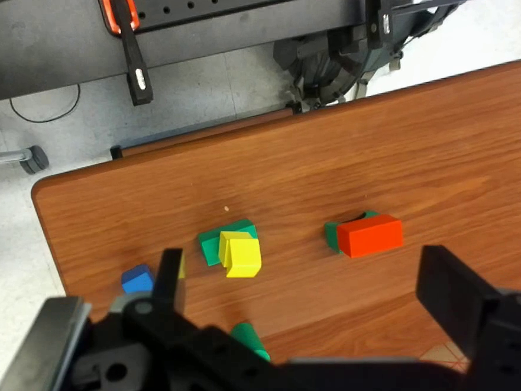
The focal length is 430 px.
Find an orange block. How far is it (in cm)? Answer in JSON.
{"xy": [373, 235], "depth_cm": 47.4}
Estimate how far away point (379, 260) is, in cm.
56.8
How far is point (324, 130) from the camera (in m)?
0.50
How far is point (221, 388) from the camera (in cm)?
8.1
